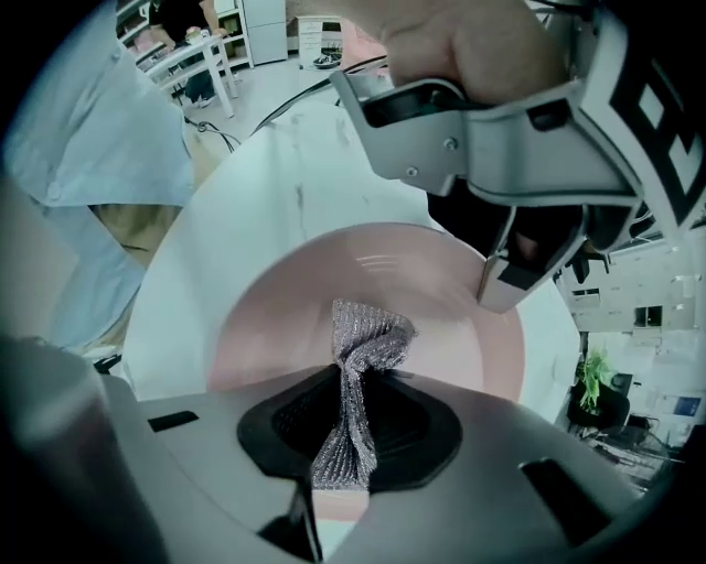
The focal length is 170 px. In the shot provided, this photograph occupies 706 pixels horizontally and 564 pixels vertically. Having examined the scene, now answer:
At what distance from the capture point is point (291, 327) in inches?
4.24

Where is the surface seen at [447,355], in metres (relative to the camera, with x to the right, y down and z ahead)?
(0.080, 0.062, 0.126)

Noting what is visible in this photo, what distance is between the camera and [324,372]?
0.09 metres

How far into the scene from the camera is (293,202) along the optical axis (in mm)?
129

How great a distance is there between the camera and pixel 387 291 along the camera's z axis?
121mm

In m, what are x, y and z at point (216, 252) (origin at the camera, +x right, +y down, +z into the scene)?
(-0.114, -0.026, 0.114)

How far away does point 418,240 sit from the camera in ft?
0.34

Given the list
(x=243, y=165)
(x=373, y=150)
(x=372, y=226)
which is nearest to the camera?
(x=373, y=150)

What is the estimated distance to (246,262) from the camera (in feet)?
0.39

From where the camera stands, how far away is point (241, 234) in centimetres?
12.0

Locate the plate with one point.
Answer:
(265, 331)

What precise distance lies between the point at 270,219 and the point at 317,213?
0.129 feet

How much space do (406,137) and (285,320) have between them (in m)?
0.12

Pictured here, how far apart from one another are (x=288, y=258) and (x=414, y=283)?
0.295ft

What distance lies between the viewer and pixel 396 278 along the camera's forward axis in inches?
4.70

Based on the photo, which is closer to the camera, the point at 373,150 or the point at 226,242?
the point at 373,150

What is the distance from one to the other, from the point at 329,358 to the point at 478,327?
0.428 ft

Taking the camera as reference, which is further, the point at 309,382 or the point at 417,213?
the point at 417,213

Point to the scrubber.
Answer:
[370, 337]
